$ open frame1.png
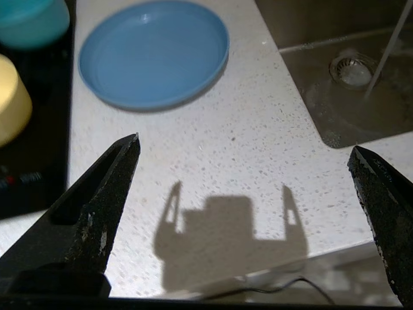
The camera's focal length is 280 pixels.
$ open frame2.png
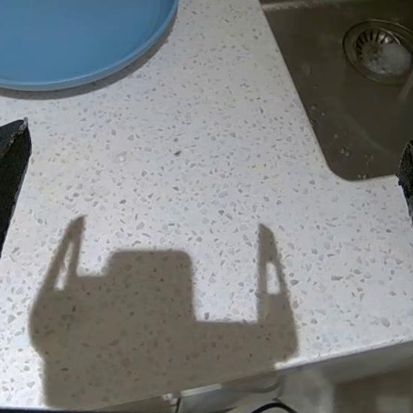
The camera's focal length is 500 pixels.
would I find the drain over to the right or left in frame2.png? Right.
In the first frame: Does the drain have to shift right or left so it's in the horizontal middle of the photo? Left.
